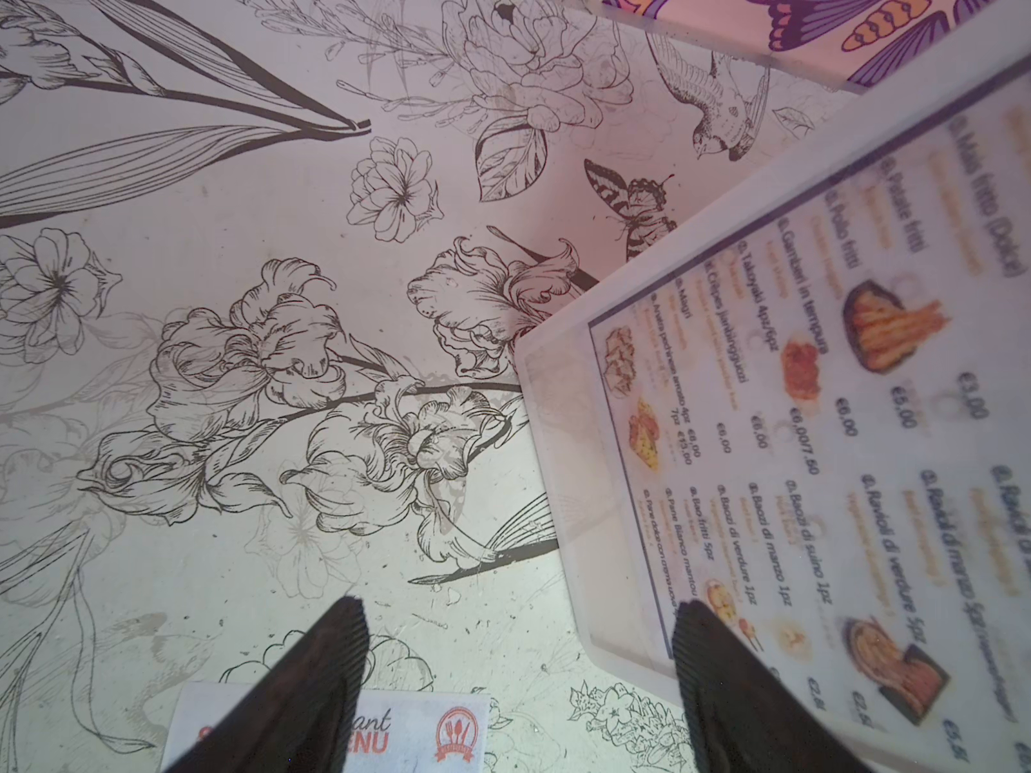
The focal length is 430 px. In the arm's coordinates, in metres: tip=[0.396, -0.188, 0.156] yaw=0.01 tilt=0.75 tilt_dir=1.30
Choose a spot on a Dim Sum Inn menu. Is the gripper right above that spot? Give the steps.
Dim Sum Inn menu: at (881, 388)
Going straight down, the gripper lands at: (455, 549)
Gap right in the image ≈ 0.084 m
Gap up in the image ≈ 0.049 m
Image right, in the arm's axes = (cos(yaw), sin(yaw)) = (cos(0.01), sin(0.01)) = (1.000, 0.010)
Image up, in the arm's axes = (-sin(yaw), cos(yaw)) = (-0.010, 1.000)
Move = gap right × image right + gap up × image up = 0.084 × (1.000, 0.010) + 0.049 × (-0.010, 1.000) = (0.084, 0.050) m
Target = tip + move = (0.396, -0.188) + (0.084, 0.050) = (0.480, -0.138) m
Length of the move = √(0.084² + 0.050²) = 0.098 m
Lined up (within 0.02 m)? 0.098 ≥ 0.02, so no
